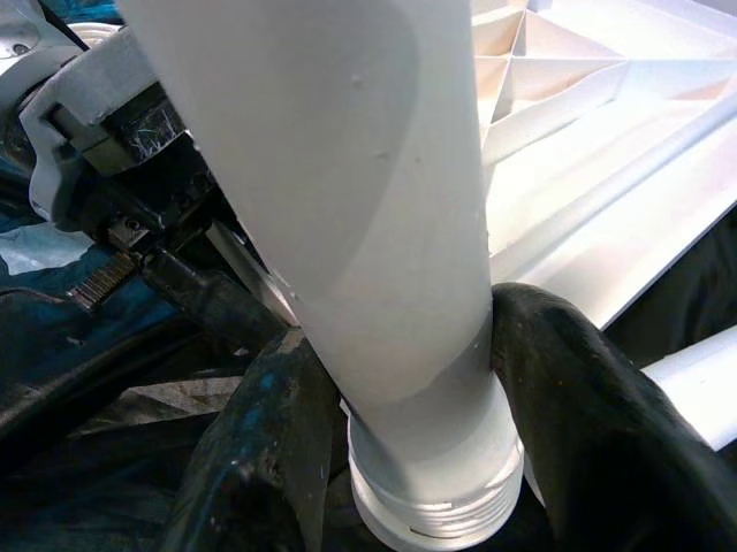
deeper object, the spot at (350, 400) vs the spot at (323, 290): the spot at (350, 400)
depth of the spot at (437, 300): 0.070 metres
estimated depth of the spot at (202, 273): 0.170 metres
measured depth of the spot at (486, 398): 0.090 metres
straight-line distance the spot at (371, 511) to the spot at (323, 290): 0.068 metres
less depth (the spot at (517, 304) vs the spot at (371, 511)): the spot at (517, 304)
3D distance between the spot at (486, 398) and the spot at (350, 400): 0.026 metres
